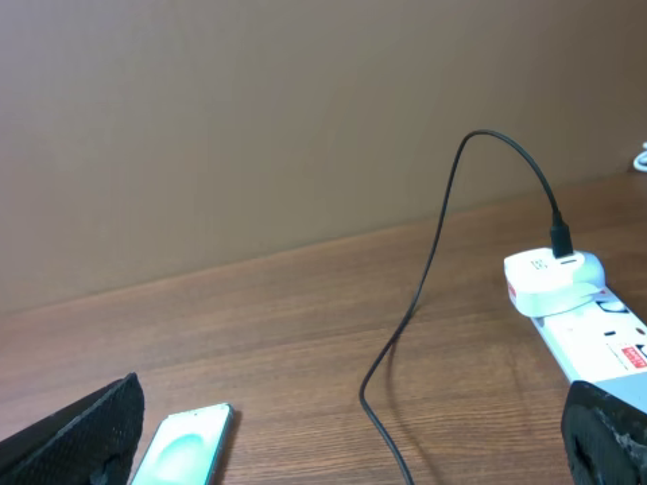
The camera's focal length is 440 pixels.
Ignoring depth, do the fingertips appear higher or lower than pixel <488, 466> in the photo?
higher
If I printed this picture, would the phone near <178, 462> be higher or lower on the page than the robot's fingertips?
lower
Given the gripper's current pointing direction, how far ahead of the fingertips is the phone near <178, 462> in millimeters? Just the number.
161
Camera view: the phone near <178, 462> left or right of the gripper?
left
